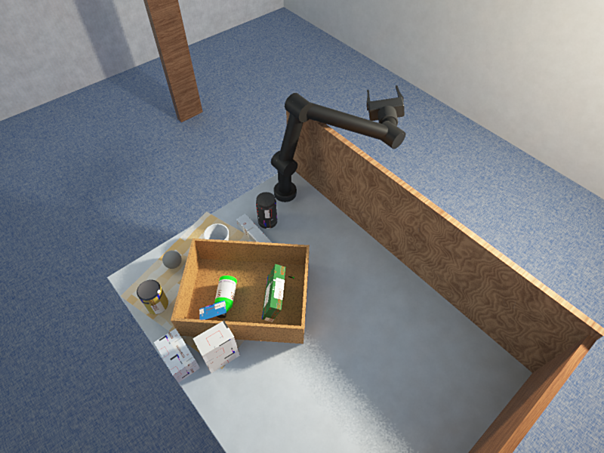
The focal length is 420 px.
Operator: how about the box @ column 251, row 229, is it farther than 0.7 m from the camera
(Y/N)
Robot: Y
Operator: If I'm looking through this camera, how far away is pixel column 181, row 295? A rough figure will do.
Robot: 1.3 m
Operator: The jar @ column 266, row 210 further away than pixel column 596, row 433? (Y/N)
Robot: N
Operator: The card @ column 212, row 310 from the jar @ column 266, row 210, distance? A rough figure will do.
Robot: 0.4 m
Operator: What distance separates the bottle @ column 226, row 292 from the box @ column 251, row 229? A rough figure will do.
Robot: 0.3 m
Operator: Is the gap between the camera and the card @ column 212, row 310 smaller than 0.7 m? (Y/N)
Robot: N
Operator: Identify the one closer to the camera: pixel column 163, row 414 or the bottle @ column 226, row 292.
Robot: the bottle @ column 226, row 292
